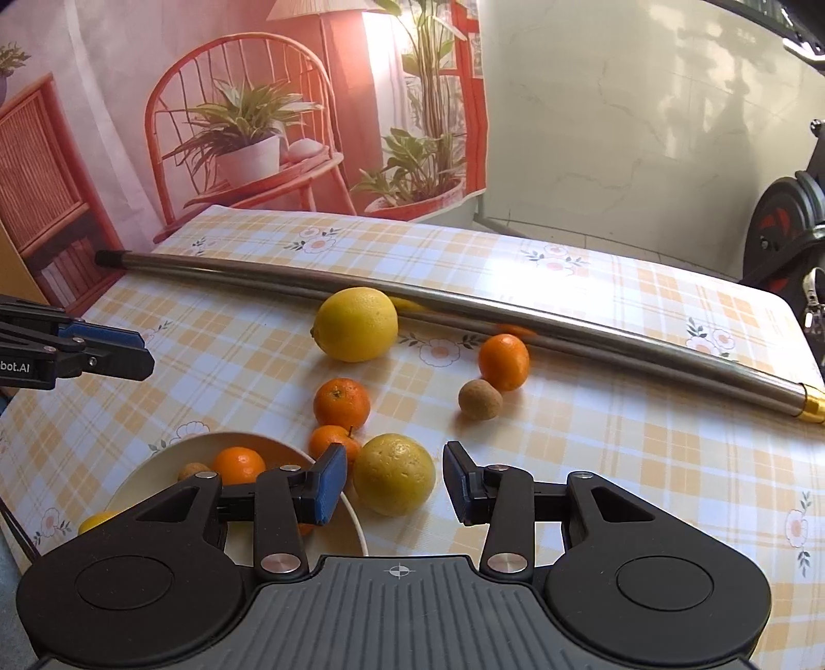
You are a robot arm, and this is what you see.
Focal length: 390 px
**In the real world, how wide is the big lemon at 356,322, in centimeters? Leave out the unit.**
6.2

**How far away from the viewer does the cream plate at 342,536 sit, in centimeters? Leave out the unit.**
19.3

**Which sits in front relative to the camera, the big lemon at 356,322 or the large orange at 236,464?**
large orange

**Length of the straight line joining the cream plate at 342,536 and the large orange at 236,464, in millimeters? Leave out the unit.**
77

